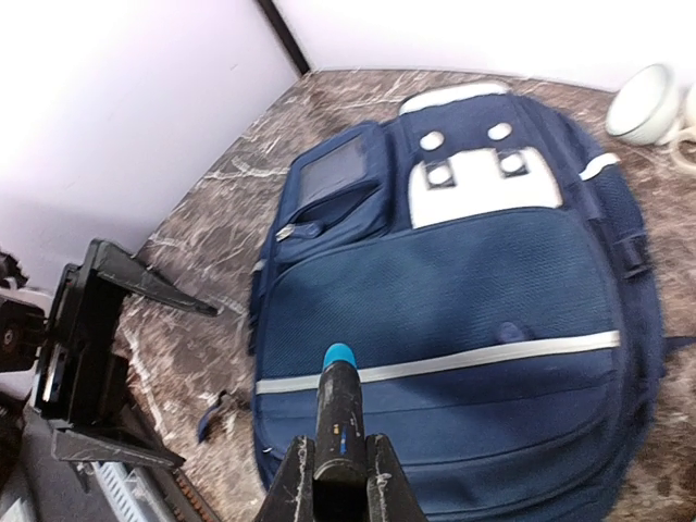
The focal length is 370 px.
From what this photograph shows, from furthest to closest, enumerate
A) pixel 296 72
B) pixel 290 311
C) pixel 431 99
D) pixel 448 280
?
pixel 296 72, pixel 431 99, pixel 290 311, pixel 448 280

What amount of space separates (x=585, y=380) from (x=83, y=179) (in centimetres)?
75.3

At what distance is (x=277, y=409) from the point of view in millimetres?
227

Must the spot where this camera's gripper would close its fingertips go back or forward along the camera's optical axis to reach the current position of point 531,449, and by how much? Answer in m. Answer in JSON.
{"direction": "forward", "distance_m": 0.061}

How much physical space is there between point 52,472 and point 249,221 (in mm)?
540

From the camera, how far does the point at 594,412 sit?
0.152 meters

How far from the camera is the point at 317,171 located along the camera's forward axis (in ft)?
1.246

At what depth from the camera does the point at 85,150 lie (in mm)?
549

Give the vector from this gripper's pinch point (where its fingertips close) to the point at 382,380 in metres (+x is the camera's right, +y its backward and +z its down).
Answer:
(0.025, -0.113, 0.016)

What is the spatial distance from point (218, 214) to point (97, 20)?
44.3cm

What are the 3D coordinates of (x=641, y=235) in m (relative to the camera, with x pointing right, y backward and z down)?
(0.249, -0.236, -0.022)

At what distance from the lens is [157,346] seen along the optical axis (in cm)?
47.2

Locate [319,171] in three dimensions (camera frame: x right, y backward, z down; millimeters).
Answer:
(-20, -378, -94)

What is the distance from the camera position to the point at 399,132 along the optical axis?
332mm

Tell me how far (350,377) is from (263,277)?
22.4 centimetres

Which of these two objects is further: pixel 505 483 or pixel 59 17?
pixel 59 17

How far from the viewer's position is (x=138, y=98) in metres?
0.592

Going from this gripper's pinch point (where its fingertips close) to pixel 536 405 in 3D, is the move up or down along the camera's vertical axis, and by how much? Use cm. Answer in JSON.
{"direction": "down", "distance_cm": 2.4}

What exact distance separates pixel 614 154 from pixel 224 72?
731mm

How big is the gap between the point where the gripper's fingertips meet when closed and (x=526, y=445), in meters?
0.122

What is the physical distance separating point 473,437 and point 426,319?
7.6 centimetres

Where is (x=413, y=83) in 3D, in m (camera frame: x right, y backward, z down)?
(0.130, -0.585, -0.308)

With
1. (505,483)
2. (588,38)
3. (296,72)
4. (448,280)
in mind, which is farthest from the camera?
(296,72)

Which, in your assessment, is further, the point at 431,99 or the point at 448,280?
the point at 431,99

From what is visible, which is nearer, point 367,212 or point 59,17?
point 367,212

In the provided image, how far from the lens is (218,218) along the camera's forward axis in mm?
584

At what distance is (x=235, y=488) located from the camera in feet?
1.024
